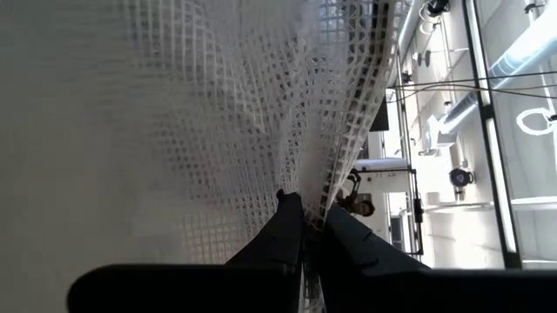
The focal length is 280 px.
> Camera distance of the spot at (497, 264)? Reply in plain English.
Along the camera's viewing axis, the spot at (497, 264) is 3178 millimeters out.
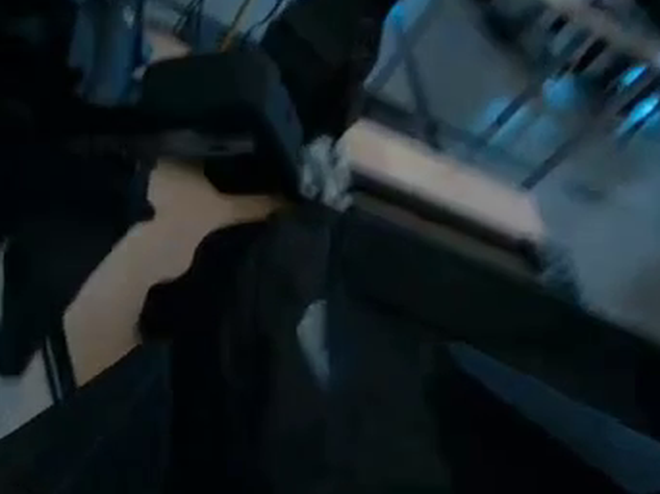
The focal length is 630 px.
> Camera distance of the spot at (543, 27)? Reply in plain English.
Along the camera's viewing axis, the spot at (543, 27) is 4011 millimeters out.
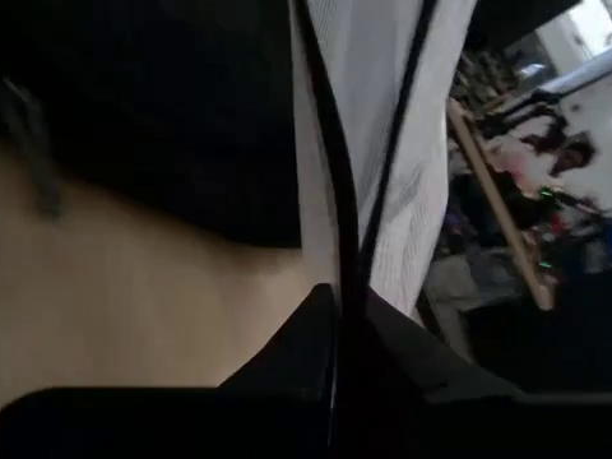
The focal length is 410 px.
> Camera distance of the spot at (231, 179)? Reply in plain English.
Along the camera's viewing axis, the spot at (231, 179) is 244 millimeters out.
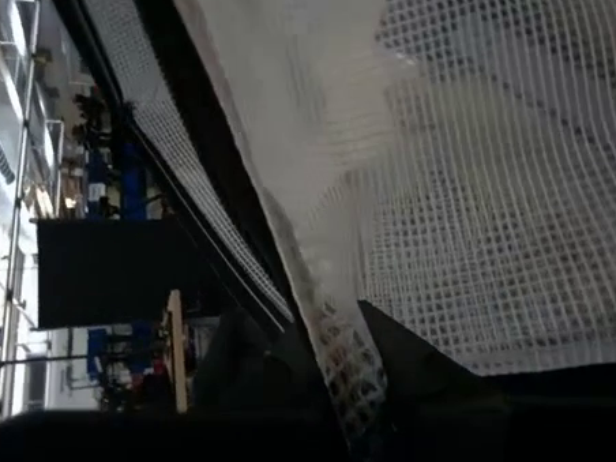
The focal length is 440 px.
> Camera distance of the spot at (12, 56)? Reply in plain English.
Along the camera's viewing axis, the spot at (12, 56) is 4602 millimeters out.
